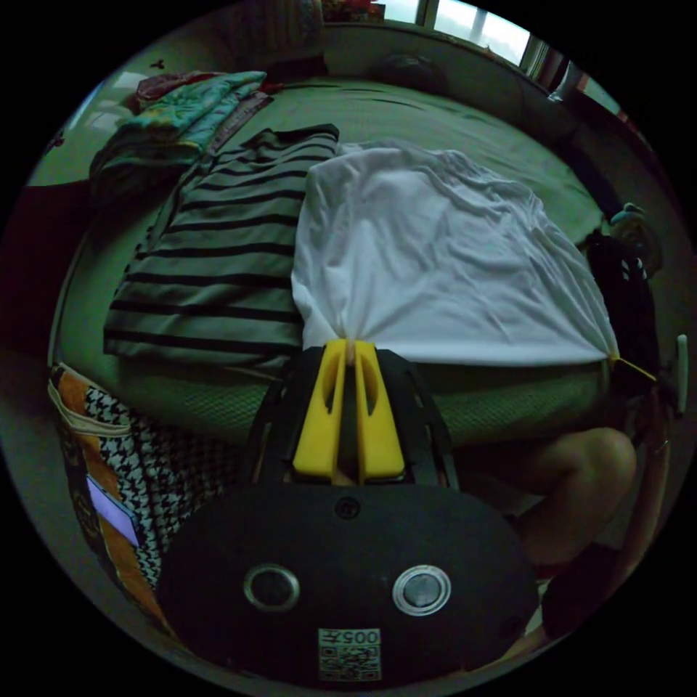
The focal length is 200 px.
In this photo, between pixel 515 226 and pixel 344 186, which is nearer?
pixel 344 186

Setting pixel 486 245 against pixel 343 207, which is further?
pixel 486 245

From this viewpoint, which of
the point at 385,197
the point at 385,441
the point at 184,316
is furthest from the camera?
the point at 385,197

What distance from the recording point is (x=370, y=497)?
0.159 feet

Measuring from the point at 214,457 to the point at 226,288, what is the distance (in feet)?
1.263

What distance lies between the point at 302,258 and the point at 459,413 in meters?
0.223

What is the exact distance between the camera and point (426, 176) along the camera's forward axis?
0.198 meters

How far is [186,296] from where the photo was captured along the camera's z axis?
0.163 metres

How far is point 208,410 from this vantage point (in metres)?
0.183

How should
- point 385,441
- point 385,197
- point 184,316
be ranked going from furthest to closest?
point 385,197 → point 184,316 → point 385,441

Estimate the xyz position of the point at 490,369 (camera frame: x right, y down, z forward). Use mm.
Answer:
(156, 16, 197)

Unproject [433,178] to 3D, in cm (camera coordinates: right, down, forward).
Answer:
(11.3, -23.8, 20.2)

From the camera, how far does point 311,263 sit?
18.5 centimetres

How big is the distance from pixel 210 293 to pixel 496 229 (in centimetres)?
36.8

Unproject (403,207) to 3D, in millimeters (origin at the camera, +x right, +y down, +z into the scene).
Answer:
(61, -172, 199)

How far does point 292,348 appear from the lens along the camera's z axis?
180 mm

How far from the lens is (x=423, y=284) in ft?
0.657

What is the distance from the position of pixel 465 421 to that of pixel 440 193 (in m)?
0.287

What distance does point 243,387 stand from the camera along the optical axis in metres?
0.184

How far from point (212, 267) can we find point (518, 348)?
351 millimetres

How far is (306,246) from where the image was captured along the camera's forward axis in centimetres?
17.6

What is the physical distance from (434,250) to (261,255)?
0.185 metres

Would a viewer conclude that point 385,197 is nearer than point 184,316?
No
